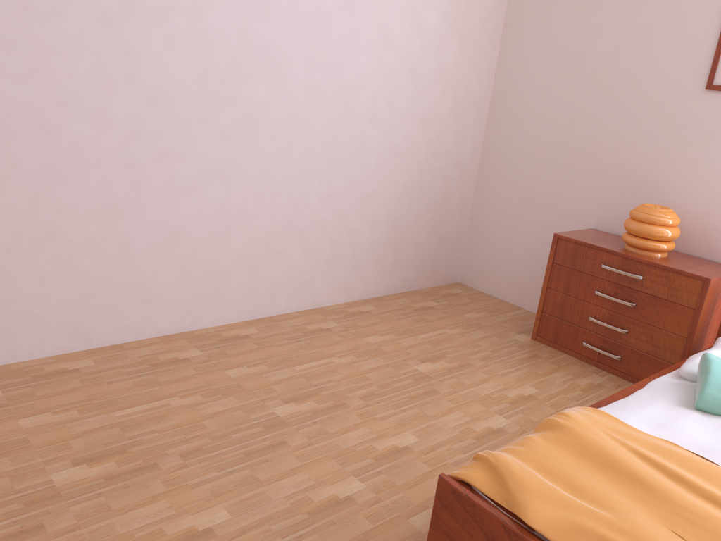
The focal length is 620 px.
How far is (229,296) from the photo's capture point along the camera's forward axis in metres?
3.17

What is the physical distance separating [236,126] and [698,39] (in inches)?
91.4

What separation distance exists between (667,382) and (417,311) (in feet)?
5.23

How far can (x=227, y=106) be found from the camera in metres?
2.85

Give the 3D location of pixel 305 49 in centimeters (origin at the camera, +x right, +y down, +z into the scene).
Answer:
(-27, -107, 304)

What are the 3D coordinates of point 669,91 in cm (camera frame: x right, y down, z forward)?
(160, -93, 324)

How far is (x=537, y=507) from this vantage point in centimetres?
153

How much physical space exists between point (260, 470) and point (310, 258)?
61.5 inches

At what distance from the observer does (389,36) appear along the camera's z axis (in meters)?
3.36

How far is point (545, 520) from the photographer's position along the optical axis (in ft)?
4.91

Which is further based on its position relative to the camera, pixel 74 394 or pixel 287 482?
pixel 74 394

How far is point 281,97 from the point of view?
303cm

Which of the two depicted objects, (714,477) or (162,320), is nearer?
(714,477)

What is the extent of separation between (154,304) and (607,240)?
2.34 meters

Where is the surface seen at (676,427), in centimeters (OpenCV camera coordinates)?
(104, 52, 206)

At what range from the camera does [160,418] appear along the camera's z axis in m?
2.31

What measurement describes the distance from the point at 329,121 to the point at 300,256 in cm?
73

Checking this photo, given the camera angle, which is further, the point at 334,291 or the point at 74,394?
the point at 334,291

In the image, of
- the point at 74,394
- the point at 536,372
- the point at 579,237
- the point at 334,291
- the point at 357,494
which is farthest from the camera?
the point at 334,291

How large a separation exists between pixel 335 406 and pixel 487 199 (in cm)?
214

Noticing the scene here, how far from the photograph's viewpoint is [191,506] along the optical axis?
187 centimetres

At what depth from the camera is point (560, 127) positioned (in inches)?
146

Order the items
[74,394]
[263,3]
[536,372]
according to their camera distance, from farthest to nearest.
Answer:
1. [536,372]
2. [263,3]
3. [74,394]
